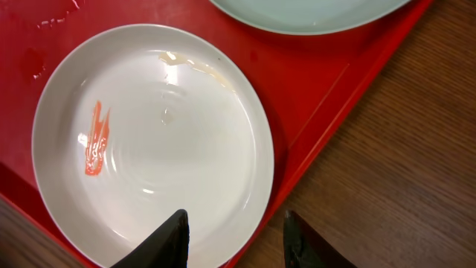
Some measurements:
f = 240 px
**Which side of the red tray near column 311, row 73 would you tap to send it away from the middle of the picture, right or left?
Options: right | left**
left

**Once the photo is flipped top to bottom, which side of the frame holds the red tray near column 311, row 73, left or right?
Options: left | right**
right

